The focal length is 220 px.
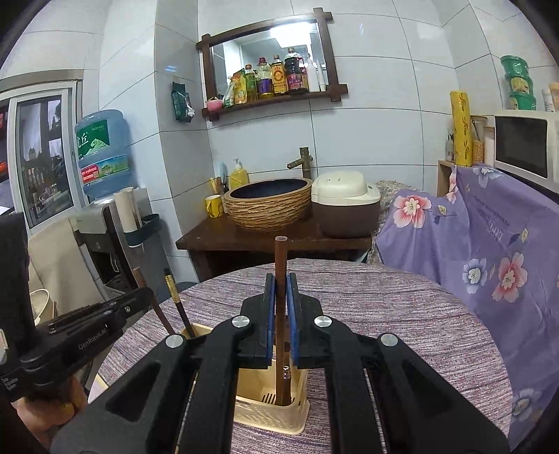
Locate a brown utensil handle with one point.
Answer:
[280,264]

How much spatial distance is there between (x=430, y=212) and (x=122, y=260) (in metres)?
1.188

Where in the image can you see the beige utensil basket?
[270, 412]

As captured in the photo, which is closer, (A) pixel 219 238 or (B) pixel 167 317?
(B) pixel 167 317

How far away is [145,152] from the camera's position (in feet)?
2.614

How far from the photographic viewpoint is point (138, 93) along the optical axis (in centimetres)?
68.6

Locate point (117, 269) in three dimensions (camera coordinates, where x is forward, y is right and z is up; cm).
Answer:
(76.5, -75.0, -20.3)

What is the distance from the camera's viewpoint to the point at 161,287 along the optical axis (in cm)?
94.9

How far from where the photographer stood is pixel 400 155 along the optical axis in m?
0.951

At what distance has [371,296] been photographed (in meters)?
0.415

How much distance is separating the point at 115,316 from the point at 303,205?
0.745 meters

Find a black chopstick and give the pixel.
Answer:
[178, 300]

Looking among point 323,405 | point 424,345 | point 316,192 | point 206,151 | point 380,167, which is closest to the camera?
point 323,405

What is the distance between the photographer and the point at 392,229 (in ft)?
2.109

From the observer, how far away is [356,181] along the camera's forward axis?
24.87 inches

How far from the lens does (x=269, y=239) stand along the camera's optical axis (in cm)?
77.1

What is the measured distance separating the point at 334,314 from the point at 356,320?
4.8 cm

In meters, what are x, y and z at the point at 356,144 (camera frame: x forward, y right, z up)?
(0.986, 0.387, 0.410)

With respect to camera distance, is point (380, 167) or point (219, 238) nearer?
point (219, 238)

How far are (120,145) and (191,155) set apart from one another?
1.230 feet
